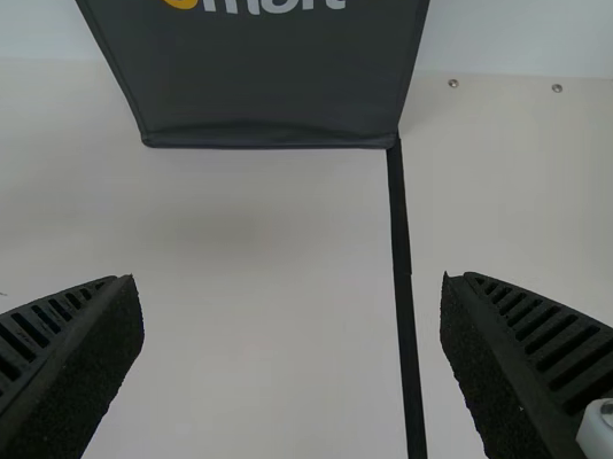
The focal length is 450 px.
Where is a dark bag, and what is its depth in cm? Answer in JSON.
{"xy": [219, 63], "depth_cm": 41.5}
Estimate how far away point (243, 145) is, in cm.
52.3
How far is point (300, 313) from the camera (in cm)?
44.7
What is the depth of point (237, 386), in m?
0.415
